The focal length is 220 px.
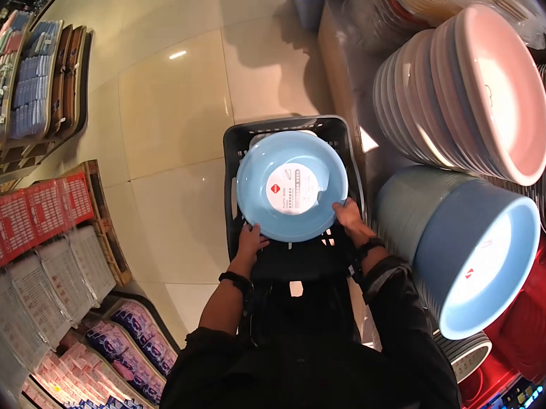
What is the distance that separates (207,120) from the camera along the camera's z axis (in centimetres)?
106.6

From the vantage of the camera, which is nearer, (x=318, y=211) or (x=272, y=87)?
(x=318, y=211)

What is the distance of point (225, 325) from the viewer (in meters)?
0.370

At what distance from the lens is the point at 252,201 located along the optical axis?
2.185 ft

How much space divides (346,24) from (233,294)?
86.6cm

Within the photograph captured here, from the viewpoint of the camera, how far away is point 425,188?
0.422 metres

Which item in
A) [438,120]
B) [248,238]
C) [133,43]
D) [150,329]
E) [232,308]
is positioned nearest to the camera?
[438,120]

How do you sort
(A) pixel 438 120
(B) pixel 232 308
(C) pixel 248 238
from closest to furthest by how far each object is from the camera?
(A) pixel 438 120, (B) pixel 232 308, (C) pixel 248 238

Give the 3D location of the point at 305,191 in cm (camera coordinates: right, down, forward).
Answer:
(10.6, -4.2, 70.6)

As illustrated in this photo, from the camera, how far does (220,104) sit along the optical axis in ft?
3.408

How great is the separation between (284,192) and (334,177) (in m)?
0.169

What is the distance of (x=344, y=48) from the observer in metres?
0.577

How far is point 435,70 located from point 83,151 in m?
1.946

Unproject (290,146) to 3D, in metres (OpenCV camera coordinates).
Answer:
(0.059, -0.191, 0.698)

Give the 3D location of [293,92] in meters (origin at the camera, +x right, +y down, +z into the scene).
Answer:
(0.109, -0.577, 1.008)

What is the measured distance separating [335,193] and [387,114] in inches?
12.02

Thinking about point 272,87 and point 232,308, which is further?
point 272,87

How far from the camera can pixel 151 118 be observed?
107.5cm

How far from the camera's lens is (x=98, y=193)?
1.205 metres

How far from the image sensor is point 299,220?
688 millimetres

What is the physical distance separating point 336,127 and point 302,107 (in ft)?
1.438

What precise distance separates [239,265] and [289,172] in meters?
0.362

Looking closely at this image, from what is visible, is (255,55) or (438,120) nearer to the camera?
(438,120)
